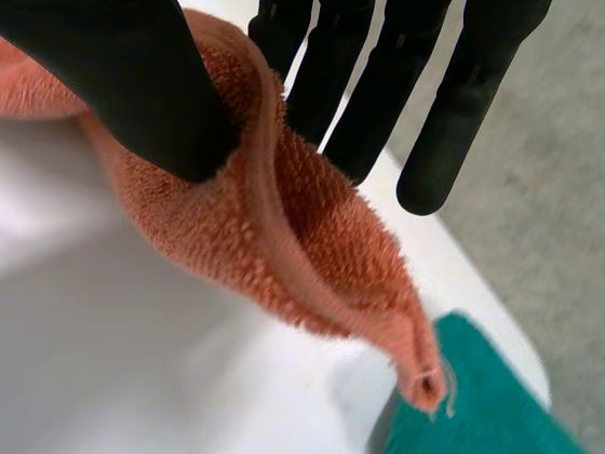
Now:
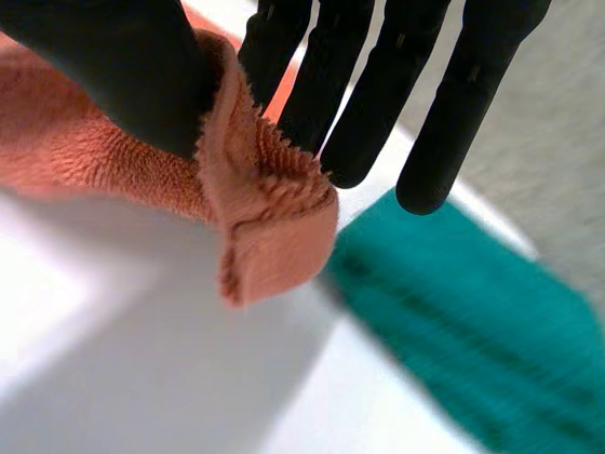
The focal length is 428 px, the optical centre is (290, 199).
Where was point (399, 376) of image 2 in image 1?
out of view
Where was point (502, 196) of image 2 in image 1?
[528, 309]
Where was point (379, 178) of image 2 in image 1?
[424, 298]
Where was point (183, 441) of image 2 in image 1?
out of view
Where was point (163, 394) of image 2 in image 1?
out of view
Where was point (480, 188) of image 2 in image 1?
[507, 296]
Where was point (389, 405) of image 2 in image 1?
out of view
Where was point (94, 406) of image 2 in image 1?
out of view
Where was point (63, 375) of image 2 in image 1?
out of view
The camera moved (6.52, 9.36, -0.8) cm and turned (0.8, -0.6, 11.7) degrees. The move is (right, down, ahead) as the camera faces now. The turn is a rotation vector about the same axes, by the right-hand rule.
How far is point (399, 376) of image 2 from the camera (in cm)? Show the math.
Match in image 1: out of view, so can't triangulate
Depth by eye: about 24.0 cm
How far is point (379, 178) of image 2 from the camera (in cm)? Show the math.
Match in image 1: (424, 298)
Lens distortion: small
Corrected for the turn = (424, 298) rotated by (-0.8, 0.6, -11.7) degrees = (447, 275)
Parallax in y = 275 - 178 = 97 px
Pixels from centre = 275 - 199 = 76 px
Depth = (focal length * move down - pixels from centre * move ahead) / parallax = (428 * 9.36 - 76 * (-0.8)) / 97 = (4006.08 - (-60.8)) / 97 = 4066.88 / 97 = 41.9 cm
